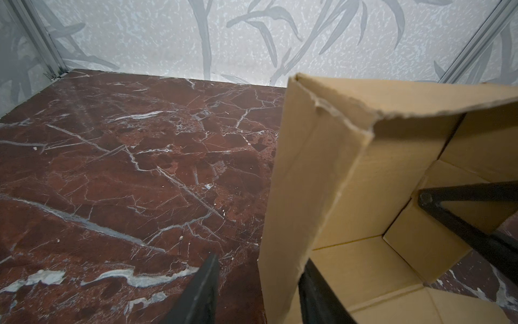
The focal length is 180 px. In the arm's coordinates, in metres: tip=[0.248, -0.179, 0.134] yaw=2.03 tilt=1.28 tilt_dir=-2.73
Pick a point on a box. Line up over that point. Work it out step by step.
Box: at (448, 137)
Going straight down, the gripper lands at: (236, 315)
Offset right in the picture ≈ 0.152 m
Offset up in the picture ≈ 0.083 m
Picture right, in the arm's axes = (cos(yaw), sin(yaw)) = (cos(2.03), sin(2.03)) = (-0.443, 0.896)
Picture up, in the arm's axes = (-sin(yaw), cos(yaw)) = (-0.896, -0.443)
Move = offset right × picture right + offset up × picture up = 0.152 × (-0.443, 0.896) + 0.083 × (-0.896, -0.443) = (-0.142, 0.099) m
New position = tip + move = (0.248, -0.179) + (-0.142, 0.099) = (0.106, -0.080) m
Length of the move = √((-0.142)² + 0.099²) = 0.173 m
Lined up already (within 0.02 m)? 0.173 ≥ 0.02, so no
